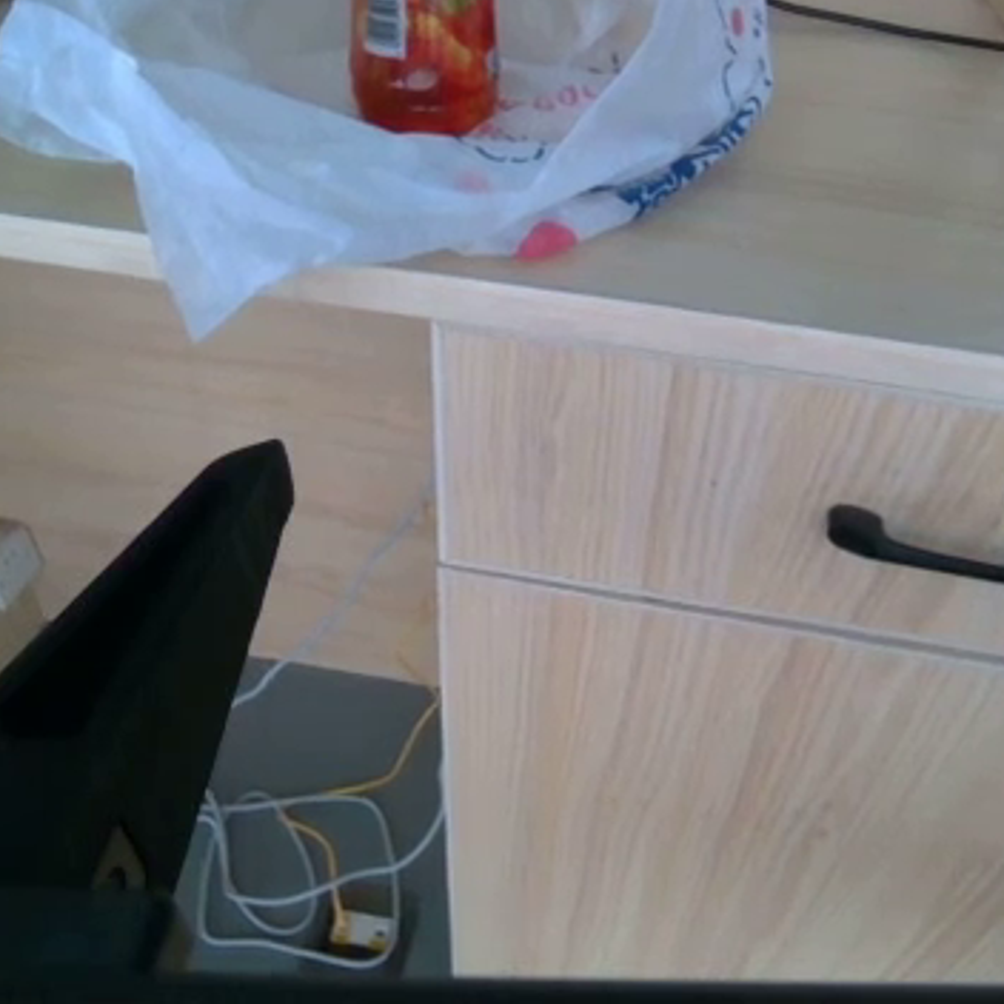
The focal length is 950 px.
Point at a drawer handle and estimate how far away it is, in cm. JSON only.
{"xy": [854, 523], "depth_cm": 37.8}
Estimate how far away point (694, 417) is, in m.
0.365
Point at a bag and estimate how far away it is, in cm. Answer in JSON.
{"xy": [169, 75], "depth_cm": 28.7}
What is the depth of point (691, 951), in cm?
67.0
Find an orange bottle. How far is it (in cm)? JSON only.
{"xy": [423, 38], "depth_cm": 39.3}
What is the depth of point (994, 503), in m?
0.371
